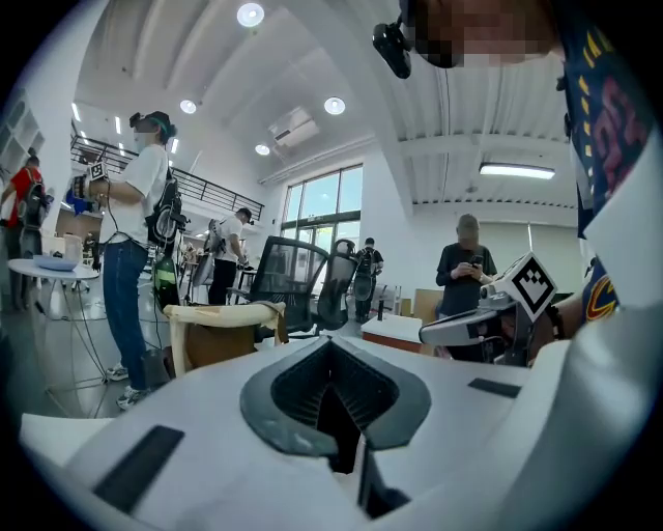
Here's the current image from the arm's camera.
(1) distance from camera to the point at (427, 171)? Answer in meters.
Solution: The point at (427, 171) sits about 2.157 m away.
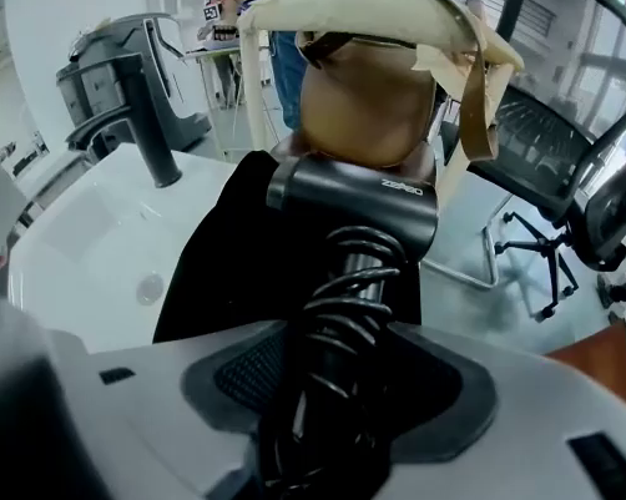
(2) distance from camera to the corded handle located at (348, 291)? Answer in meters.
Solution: The corded handle located at (348, 291) sits about 0.098 m away.
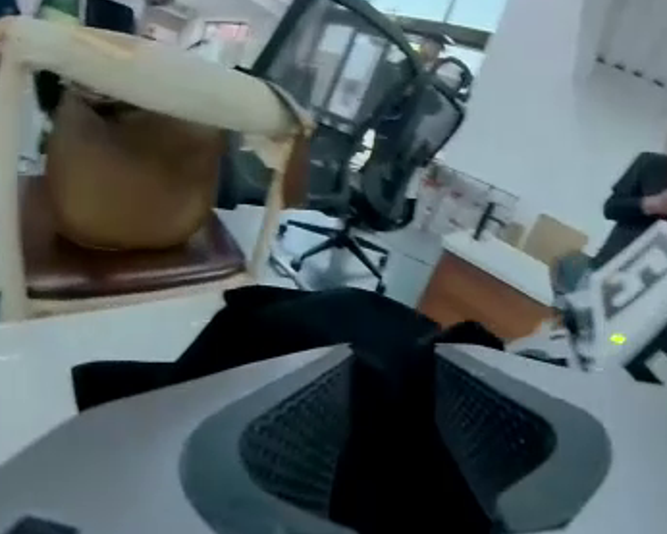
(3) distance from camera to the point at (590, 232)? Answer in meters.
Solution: The point at (590, 232) sits about 2.406 m away.
